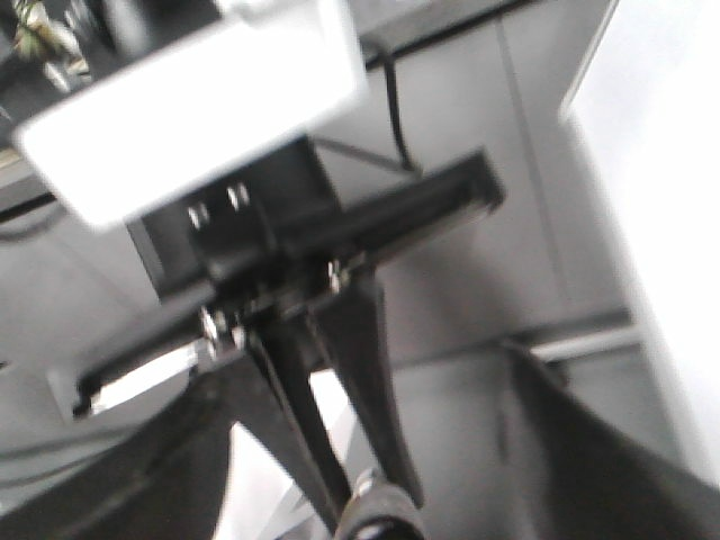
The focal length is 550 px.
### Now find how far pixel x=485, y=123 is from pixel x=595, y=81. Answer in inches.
approximately 8.0 in

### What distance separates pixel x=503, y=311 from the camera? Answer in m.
approximately 1.186 m

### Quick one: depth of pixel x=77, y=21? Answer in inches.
approximately 7.4 in

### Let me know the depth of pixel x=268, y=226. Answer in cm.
approximately 16.5 cm

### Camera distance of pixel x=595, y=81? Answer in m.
approximately 0.647 m

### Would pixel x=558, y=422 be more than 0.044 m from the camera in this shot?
yes

